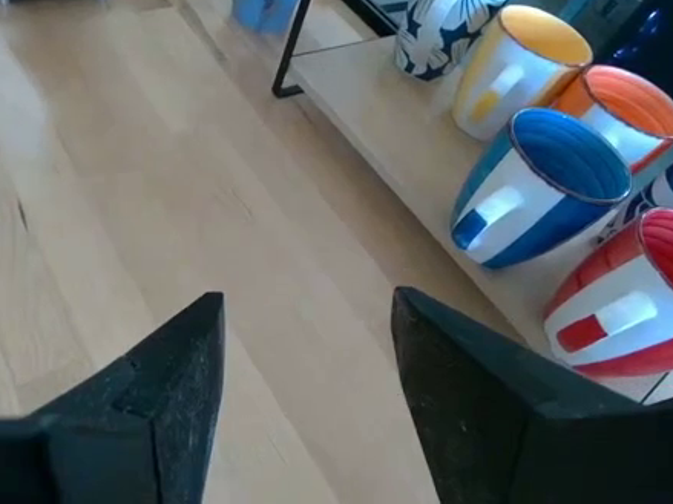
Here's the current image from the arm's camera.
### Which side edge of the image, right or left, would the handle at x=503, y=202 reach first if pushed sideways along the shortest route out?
Right.

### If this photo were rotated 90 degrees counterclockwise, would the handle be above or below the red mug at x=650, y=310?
Below.

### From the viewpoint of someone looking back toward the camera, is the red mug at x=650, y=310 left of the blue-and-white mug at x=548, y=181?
Yes.

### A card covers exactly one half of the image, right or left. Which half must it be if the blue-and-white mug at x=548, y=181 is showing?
Left.

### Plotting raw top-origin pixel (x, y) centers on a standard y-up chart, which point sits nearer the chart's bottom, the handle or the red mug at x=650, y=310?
The handle.

